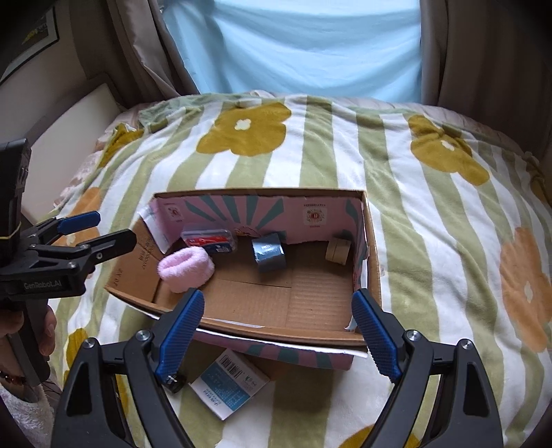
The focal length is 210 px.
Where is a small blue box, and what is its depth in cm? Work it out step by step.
Pixel: (268, 256)
Edge pixels: (263, 236), (273, 270)
Size in the image = √((273 - 263)² + (270 - 236)²) = 35 px
Actual size ≈ 5.0 cm
Depth = focal length · actual size / size in the image = 210 · 5.0 / 35 = 30.0 cm
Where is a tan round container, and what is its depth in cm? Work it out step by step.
Pixel: (338, 251)
Edge pixels: (334, 263), (341, 238)
Size in the image = √((341 - 334)² + (263 - 238)²) = 26 px
Actual size ≈ 3.4 cm
Depth = focal length · actual size / size in the image = 210 · 3.4 / 26 = 27.5 cm
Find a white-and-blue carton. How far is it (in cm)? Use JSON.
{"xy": [229, 383], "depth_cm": 21.1}
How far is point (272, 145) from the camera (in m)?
0.458
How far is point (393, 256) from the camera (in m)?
0.271
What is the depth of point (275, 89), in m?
0.824
